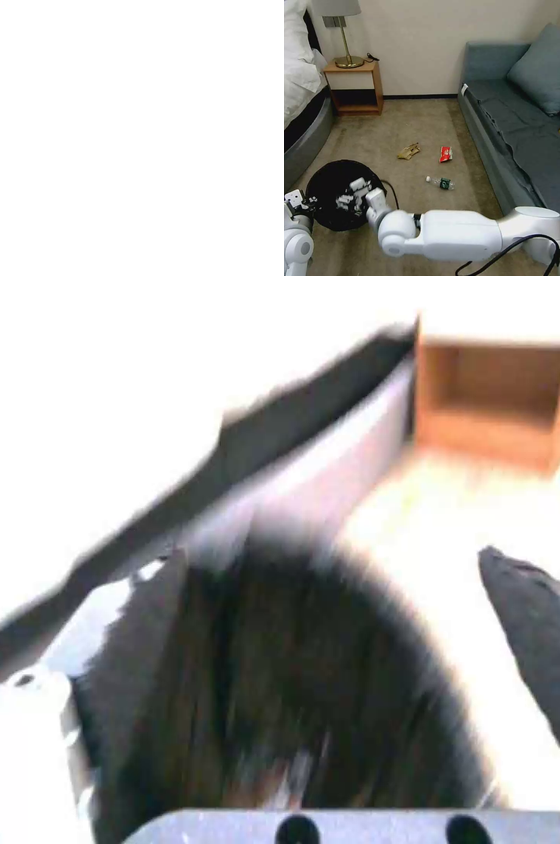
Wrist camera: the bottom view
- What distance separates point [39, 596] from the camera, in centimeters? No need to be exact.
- 54 cm
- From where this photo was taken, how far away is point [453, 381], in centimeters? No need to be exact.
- 124 cm
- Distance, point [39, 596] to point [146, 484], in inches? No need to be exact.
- 7 in
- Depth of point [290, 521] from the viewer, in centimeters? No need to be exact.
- 85 cm
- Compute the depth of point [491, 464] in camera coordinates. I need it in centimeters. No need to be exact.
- 105 cm
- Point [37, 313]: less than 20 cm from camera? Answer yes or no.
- no
